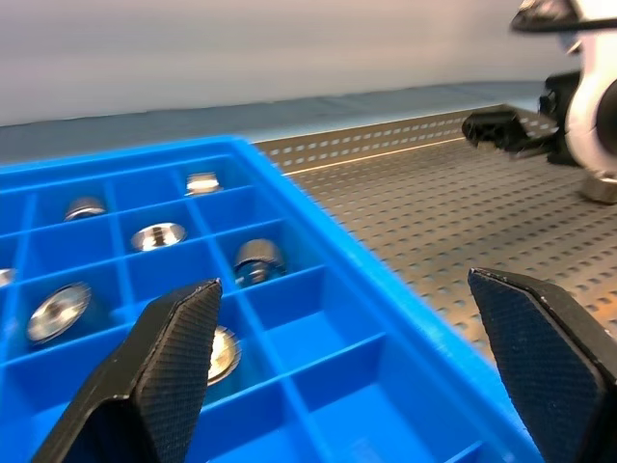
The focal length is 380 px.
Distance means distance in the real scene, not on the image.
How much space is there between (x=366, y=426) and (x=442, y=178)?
0.31 metres

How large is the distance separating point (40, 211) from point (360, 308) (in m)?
0.24

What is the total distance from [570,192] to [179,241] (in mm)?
390

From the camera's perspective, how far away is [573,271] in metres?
0.28

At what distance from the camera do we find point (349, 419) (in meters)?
0.17

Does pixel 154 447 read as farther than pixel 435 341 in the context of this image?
No

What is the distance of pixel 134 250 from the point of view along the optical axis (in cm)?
25.5

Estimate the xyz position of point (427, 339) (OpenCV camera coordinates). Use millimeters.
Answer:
(47, 42, 149)

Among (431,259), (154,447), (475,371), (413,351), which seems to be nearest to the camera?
(154,447)

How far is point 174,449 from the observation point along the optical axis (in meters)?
0.07

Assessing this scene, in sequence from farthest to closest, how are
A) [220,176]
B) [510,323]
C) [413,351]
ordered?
1. [220,176]
2. [413,351]
3. [510,323]

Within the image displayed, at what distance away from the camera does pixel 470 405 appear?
0.13 metres

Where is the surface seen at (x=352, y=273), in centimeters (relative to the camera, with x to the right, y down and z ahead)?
(2.1, 2.0, 19.0)

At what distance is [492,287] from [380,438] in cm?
10.9

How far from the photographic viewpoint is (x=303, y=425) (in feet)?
0.46

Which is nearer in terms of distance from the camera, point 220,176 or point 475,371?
point 475,371

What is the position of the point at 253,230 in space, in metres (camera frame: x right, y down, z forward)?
(-0.036, -0.002, 0.245)

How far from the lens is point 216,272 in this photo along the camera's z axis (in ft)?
0.75

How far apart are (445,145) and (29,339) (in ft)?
1.59

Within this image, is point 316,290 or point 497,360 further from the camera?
point 316,290

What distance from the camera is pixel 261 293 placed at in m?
0.20

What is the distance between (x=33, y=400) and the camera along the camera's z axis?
166 millimetres

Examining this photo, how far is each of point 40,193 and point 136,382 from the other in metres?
0.27
